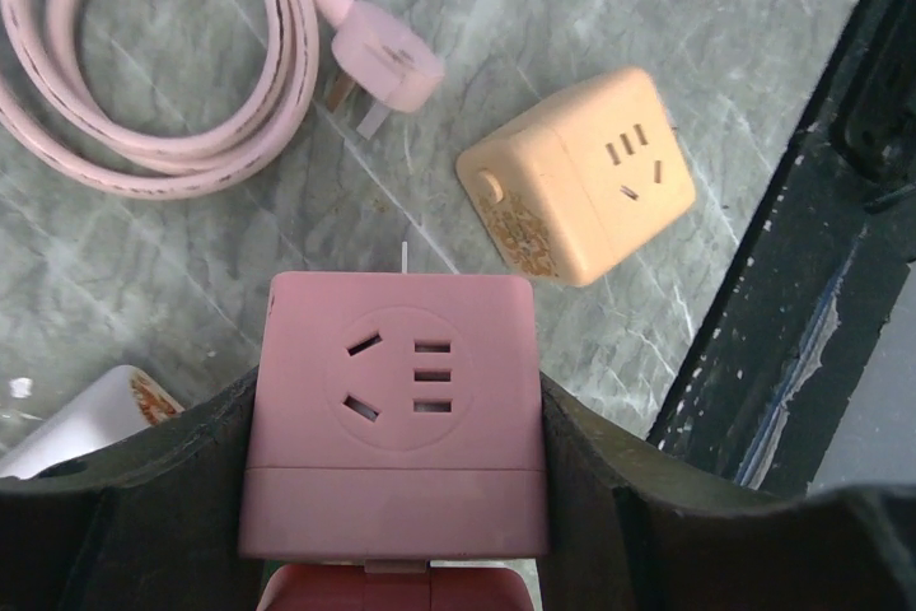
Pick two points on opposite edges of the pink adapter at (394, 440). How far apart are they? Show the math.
Physical span ≈ 5.8 cm
Opposite edges: (250, 440), (542, 442)
Span in the image = sqrt((542 - 250)^2 + (442 - 440)^2) = 292 px
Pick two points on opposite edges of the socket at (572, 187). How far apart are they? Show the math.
Physical span ≈ 7.4 cm
Opposite edges: (490, 235), (672, 131)
Span in the image = sqrt((672 - 490)^2 + (235 - 131)^2) = 210 px
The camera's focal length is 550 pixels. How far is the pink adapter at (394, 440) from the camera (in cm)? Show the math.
Distance = focal length * physical span / span in the image = 550 * 5.8 / 292 = 10.9 cm
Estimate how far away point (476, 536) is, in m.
0.103
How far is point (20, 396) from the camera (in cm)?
18.2
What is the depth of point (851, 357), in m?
0.312
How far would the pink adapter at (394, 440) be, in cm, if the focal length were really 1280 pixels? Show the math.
Distance = focal length * physical span / span in the image = 1280 * 5.8 / 292 = 25.4 cm
